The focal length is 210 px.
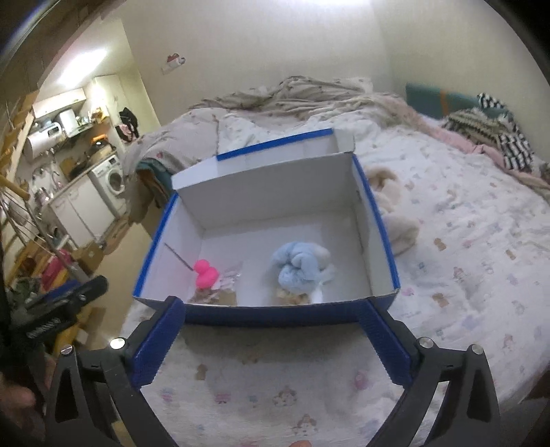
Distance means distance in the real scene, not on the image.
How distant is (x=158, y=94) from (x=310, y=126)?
1419 mm

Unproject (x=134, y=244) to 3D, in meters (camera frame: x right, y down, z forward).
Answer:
(-1.268, 0.052, 1.635)

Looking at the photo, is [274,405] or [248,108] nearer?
[274,405]

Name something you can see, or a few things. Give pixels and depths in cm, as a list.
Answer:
- pink rubber duck (205, 273): 35.0 cm
- light blue fluffy scrunchie (299, 265): 27.4 cm
- blue-edged white cardboard box (282, 192): 37.1 cm
- cream plush toy (402, 230): 29.7 cm

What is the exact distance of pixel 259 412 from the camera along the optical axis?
195 mm

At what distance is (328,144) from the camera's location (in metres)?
0.50

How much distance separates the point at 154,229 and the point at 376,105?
1.36 metres

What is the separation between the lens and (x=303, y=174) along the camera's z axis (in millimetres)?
337

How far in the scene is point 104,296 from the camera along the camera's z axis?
1214 mm

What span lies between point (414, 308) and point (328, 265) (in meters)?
0.15

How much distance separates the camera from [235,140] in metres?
0.92

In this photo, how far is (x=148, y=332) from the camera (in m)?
0.07

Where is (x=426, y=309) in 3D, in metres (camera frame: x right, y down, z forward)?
(0.217, 0.101, 0.231)

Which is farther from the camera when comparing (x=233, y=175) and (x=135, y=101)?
(x=135, y=101)

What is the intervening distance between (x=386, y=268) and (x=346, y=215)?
19.7 cm

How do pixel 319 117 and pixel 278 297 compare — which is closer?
pixel 278 297

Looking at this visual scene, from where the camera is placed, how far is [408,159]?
554 mm

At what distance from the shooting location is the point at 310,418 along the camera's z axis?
17.6 centimetres
